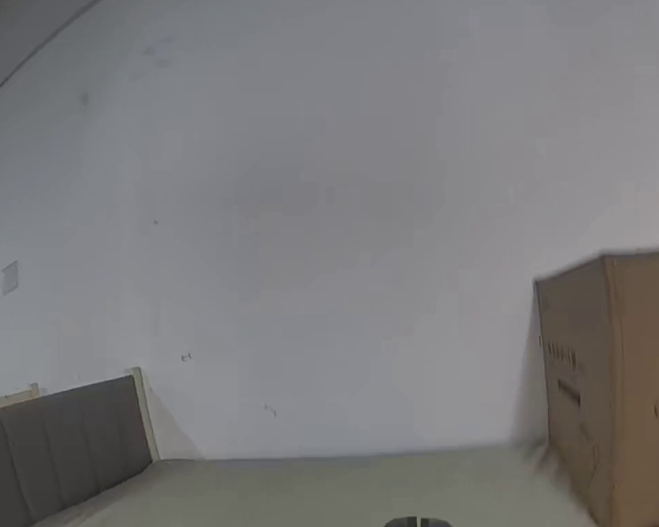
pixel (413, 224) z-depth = 1226 mm.
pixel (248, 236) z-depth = 1401 mm.
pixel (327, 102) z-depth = 1374 mm.
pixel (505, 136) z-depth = 1171 mm.
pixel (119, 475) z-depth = 1190 mm.
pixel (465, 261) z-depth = 1162 mm.
